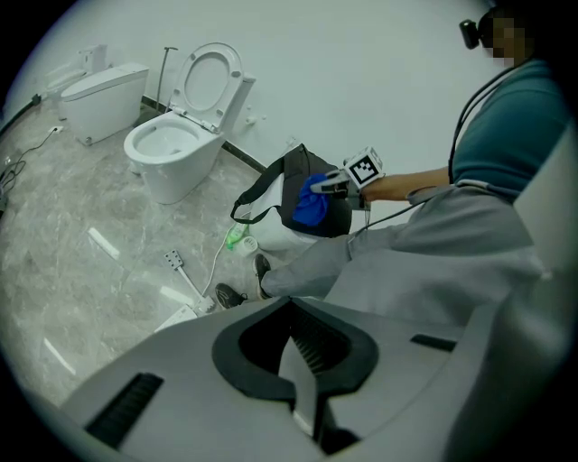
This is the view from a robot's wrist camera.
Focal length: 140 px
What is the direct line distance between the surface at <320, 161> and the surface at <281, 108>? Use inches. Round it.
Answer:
approximately 27 inches
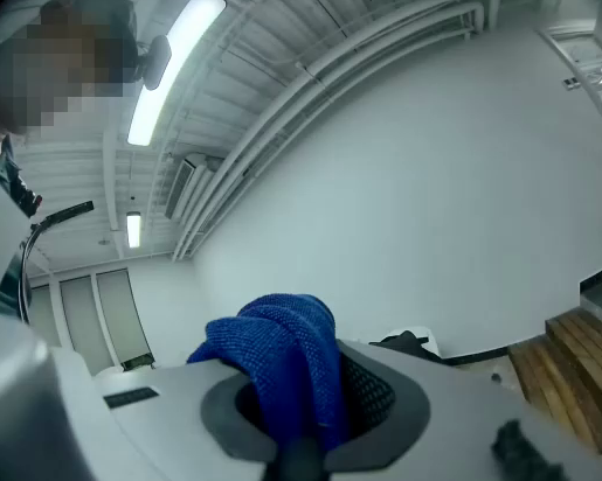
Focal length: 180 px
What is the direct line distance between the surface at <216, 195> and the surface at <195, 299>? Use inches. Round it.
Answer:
approximately 110 inches
